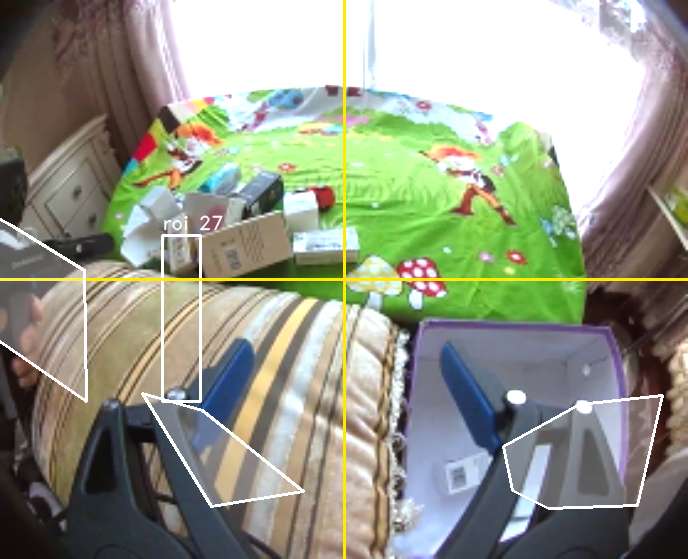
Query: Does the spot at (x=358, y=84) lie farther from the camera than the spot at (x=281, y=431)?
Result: Yes.
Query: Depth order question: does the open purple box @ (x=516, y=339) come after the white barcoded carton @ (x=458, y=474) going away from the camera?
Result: Yes.
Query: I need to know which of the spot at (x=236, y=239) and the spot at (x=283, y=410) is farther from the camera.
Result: spot at (x=236, y=239)
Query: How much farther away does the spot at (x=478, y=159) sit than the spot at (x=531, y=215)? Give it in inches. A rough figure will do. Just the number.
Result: 5
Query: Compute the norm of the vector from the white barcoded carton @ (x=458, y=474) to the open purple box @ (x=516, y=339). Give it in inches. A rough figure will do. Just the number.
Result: 7
